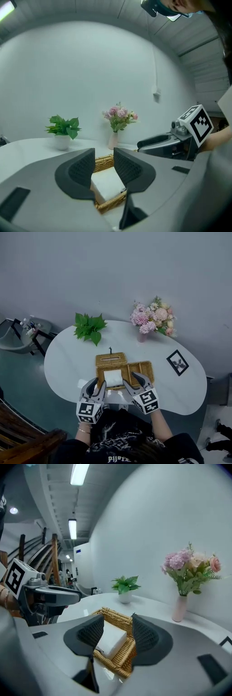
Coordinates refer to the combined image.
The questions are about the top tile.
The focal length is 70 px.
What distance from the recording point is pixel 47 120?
0.420 m

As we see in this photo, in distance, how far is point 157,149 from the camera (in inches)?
5.46

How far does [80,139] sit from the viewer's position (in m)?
0.506

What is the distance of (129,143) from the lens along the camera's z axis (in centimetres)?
66.8

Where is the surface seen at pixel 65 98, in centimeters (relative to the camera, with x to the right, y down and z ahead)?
(-41.3, -15.2, 46.4)

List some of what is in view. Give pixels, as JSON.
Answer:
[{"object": "tissue pack", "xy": [107, 184]}]

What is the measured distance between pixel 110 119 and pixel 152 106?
0.558 metres

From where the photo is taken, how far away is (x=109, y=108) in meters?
0.584

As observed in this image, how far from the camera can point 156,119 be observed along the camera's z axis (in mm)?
783

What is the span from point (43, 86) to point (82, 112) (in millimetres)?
466

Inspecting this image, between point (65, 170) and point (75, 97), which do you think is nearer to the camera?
point (65, 170)

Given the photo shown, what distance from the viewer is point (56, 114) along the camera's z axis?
448 mm

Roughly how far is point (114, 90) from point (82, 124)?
0.411 metres

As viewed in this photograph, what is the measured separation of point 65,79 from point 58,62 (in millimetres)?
220

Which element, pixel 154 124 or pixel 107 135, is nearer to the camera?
pixel 107 135

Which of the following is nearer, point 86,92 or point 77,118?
point 77,118

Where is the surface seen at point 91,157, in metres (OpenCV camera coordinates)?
(-0.037, 0.067, 0.095)

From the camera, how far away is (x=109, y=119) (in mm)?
439
